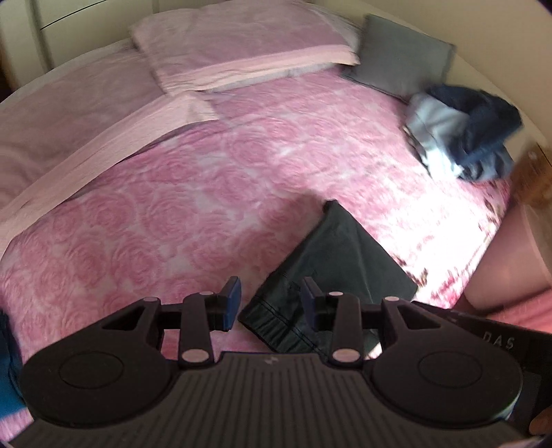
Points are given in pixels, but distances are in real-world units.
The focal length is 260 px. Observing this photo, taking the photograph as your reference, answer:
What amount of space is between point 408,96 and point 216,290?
0.997 metres

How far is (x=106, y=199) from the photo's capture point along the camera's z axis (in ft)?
1.734

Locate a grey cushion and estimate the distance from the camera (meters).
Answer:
(404, 59), 0.797 meters

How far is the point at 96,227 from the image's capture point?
49.0 centimetres

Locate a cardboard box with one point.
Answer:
(535,179)

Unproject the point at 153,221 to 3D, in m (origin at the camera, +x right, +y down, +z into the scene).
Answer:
(-0.254, 0.003, 0.519)

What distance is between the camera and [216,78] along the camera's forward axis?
647mm

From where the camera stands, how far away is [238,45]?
0.644 metres

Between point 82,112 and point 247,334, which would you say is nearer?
point 247,334

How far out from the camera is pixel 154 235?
1.648 feet

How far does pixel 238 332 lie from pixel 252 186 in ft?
1.074

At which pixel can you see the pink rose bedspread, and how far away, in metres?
(193, 221), 0.533 metres

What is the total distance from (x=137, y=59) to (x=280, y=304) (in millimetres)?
754

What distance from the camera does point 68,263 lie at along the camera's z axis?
435 millimetres

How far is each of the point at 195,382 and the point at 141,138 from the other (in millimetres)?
649

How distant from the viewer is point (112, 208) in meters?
0.520

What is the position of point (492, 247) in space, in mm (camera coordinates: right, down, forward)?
(831, 105, 700)

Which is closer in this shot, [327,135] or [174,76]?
[174,76]

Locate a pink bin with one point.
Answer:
(511, 262)

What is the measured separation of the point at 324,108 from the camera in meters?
0.795

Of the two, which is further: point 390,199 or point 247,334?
point 390,199
